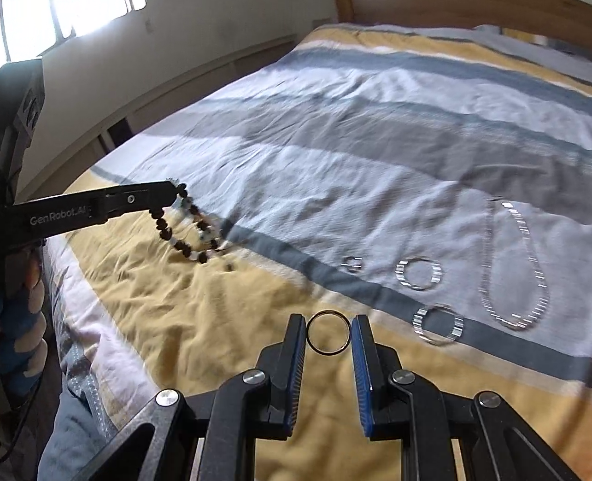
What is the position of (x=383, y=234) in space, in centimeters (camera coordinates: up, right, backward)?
(0.6, 9.2, -29.0)

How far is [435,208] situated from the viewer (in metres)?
0.30

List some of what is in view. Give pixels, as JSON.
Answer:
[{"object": "ring", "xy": [329, 332]}, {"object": "bead bracelet", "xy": [193, 233]}]

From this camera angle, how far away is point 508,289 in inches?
8.05

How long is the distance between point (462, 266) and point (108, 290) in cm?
43.3

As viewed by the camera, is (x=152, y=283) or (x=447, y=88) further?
(x=447, y=88)

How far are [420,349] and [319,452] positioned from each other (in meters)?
0.11

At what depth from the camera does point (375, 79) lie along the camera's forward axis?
0.70 metres

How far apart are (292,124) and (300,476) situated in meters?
0.56

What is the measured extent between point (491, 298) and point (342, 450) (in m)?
0.18

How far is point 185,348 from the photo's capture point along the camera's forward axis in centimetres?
24.3

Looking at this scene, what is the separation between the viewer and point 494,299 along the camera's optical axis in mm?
204

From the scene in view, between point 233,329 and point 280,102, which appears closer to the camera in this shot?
point 233,329

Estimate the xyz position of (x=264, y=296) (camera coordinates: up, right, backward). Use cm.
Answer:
(-5.3, -3.0, -26.7)

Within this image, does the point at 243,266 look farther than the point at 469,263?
Yes

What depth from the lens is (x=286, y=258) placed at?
29.5cm

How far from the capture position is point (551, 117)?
1.335 feet

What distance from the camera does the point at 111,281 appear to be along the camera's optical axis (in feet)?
1.12
